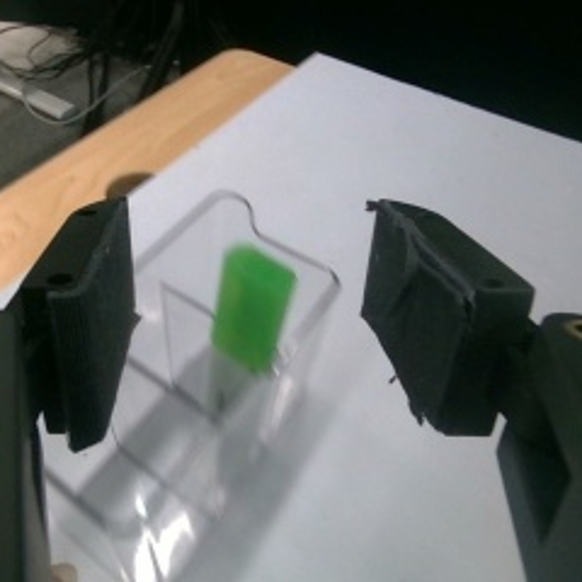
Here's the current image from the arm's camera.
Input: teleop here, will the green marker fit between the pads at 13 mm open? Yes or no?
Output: No.
